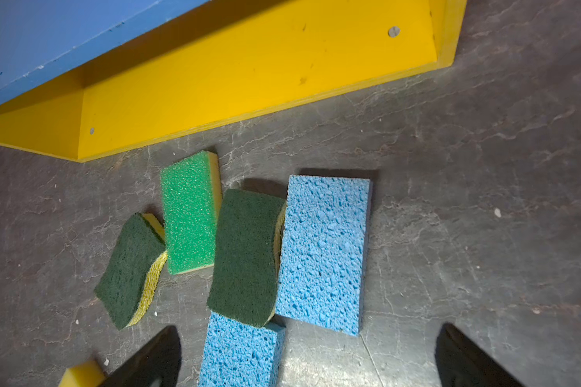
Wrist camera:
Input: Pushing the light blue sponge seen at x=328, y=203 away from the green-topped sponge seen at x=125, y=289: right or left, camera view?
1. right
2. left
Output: 1. right
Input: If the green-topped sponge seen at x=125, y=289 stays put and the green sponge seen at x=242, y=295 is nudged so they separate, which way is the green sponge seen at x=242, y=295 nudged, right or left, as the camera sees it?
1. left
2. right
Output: 2. right
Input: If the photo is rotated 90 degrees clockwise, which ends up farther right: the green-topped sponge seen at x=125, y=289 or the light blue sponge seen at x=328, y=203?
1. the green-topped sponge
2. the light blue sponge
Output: 2. the light blue sponge
